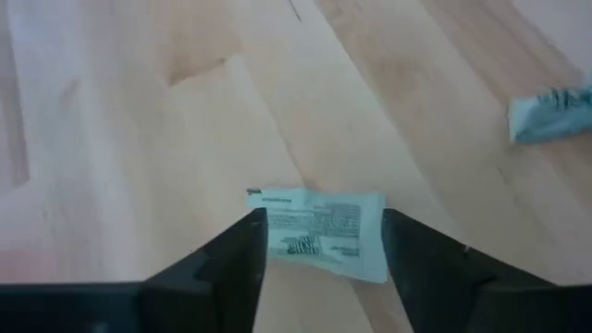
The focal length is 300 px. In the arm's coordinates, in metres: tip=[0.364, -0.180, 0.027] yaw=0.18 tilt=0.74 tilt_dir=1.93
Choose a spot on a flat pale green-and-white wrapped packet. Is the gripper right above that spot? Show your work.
Flat pale green-and-white wrapped packet: at (321, 233)
Going straight down, the gripper lands at: (326, 223)
Gap right in the picture: about -0.003 m
Gap up in the picture: about -0.004 m
Picture right, in the arm's axes = (cos(yaw), sin(yaw)) = (cos(0.18), sin(0.18)) = (0.984, 0.179)
Picture up, in the arm's axes = (-sin(yaw), cos(yaw)) = (-0.179, 0.984)
Move = gap right * picture right + gap up * picture up = -0.003 * (0.984, 0.179) + (-0.004) * (-0.179, 0.984) = (-0.002, -0.004) m
New position = tip + move = (0.364, -0.180) + (-0.002, -0.004) = (0.362, -0.184) m
Length of the move = sqrt((-0.002)^2 + (-0.004)^2) = 0.004 m
Lined up (within 0.02 m)? 0.004 < 0.02, so yes
